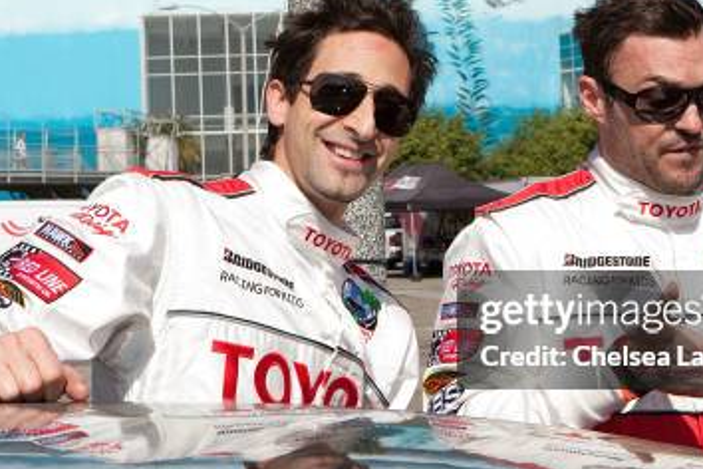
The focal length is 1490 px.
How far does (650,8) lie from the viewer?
2975mm

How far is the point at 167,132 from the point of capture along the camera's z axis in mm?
64572

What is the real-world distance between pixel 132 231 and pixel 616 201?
3.29ft

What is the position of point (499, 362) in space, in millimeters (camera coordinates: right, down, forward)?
(275, 238, 2787)

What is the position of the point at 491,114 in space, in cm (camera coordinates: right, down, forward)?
(719, -617, 7657)

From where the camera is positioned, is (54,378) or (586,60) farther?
(586,60)

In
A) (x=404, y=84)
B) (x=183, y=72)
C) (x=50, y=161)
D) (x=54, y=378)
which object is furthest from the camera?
(x=183, y=72)

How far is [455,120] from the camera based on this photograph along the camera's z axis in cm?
6166

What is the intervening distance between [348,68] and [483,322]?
55cm

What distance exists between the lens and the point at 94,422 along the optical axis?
1.80 meters

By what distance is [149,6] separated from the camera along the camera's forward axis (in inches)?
2997

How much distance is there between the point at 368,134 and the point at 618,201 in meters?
0.54

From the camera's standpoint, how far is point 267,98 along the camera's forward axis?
303 centimetres

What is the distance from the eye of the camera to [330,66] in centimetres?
290

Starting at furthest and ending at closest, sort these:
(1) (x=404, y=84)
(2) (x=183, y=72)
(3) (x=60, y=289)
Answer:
(2) (x=183, y=72)
(1) (x=404, y=84)
(3) (x=60, y=289)

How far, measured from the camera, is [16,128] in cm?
7384

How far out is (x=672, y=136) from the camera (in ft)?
9.68

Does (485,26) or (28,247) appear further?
(485,26)

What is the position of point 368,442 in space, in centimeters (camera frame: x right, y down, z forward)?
(2, 24, 170)

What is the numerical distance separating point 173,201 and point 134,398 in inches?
14.3

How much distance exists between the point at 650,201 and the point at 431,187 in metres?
32.9

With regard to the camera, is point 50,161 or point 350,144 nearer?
point 350,144

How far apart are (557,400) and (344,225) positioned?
554 millimetres
